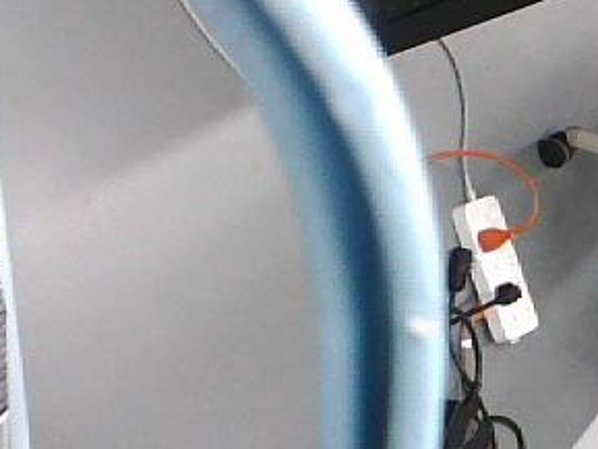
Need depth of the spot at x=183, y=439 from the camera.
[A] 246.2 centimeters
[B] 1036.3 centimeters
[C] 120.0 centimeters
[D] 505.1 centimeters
C

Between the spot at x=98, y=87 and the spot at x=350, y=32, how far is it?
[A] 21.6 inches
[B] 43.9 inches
B

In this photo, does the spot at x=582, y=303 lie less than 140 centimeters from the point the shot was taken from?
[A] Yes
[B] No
B

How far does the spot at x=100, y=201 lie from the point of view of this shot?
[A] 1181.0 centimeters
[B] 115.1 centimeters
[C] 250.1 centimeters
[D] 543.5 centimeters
B

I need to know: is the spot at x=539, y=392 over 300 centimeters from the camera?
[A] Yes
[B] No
B

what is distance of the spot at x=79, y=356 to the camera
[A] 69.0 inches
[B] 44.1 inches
B

